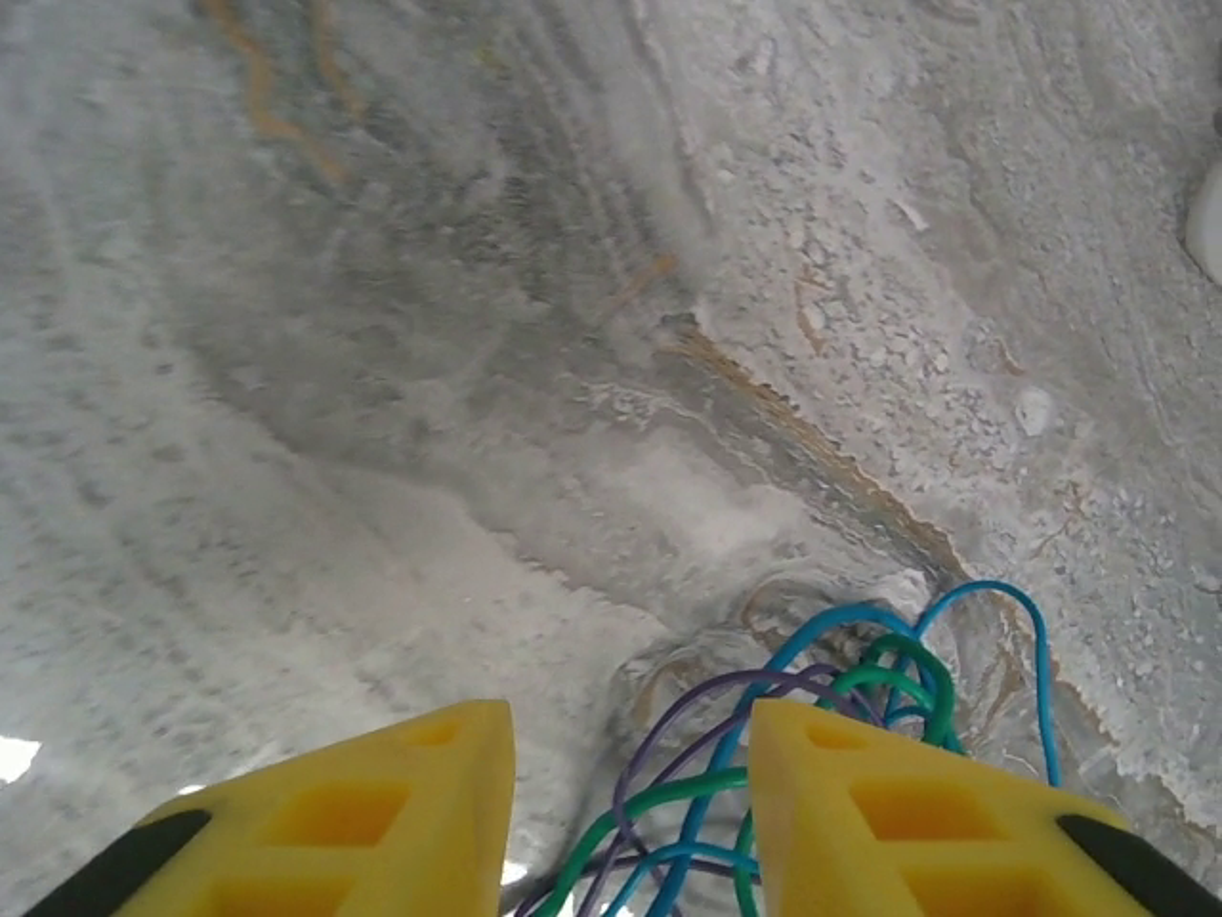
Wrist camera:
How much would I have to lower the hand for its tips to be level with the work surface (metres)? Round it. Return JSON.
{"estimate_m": 0.04}
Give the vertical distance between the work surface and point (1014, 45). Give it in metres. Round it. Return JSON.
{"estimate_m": 0.00}
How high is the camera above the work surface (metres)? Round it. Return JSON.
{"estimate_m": 0.12}
